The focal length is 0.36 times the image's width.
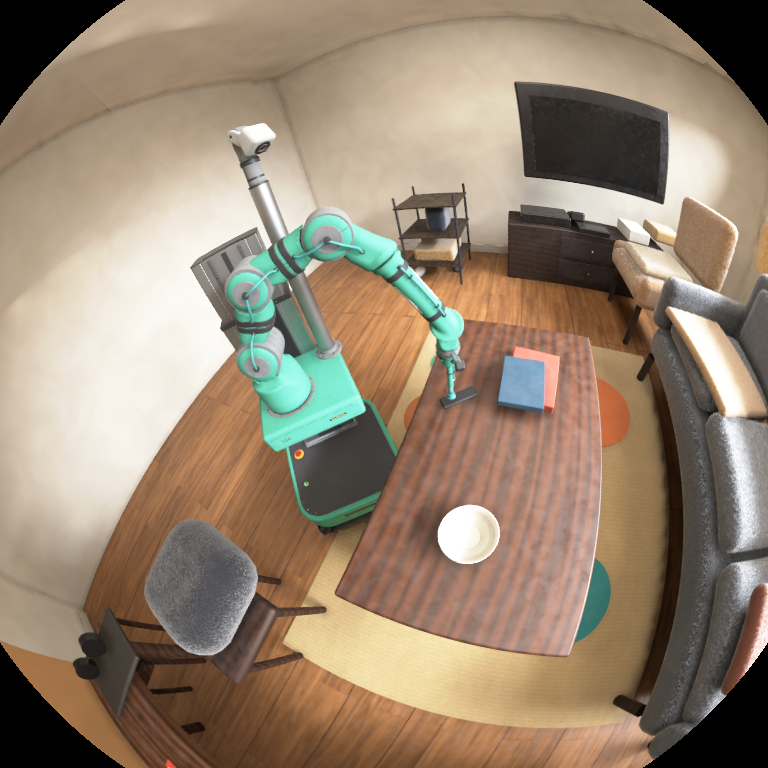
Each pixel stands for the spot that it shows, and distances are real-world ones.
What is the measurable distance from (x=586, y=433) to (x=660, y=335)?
1.06 metres

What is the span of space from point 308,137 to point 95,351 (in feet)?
10.27

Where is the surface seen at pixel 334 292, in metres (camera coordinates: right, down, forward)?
(-0.519, -0.959, 2.791)

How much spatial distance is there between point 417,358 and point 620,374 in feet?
4.64

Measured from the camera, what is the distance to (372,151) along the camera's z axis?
7.562 ft

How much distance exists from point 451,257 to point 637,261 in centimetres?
158.3

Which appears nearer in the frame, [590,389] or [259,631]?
[259,631]

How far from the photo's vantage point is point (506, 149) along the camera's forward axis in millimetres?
1817

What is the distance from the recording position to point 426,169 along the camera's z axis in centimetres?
230.2

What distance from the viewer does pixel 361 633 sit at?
848 mm

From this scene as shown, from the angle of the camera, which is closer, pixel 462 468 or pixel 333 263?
pixel 462 468

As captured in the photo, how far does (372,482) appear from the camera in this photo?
108.3 centimetres

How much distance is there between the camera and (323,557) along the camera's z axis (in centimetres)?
113.0

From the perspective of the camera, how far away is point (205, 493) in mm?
1482

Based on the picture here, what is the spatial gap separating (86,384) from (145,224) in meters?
1.29

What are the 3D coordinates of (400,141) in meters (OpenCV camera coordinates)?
(0.171, -2.517, 2.127)

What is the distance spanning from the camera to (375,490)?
1.06m

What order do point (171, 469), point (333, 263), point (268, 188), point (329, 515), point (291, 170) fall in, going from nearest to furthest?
point (268, 188) < point (329, 515) < point (171, 469) < point (291, 170) < point (333, 263)

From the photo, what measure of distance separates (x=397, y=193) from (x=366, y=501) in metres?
3.07

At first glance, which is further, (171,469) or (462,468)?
(171,469)

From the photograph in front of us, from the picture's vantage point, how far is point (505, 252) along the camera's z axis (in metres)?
2.67

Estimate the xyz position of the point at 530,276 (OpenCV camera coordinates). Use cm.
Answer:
(136.5, -100.2, 222.5)

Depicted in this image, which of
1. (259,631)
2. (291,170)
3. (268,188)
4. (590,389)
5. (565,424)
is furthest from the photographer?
(291,170)
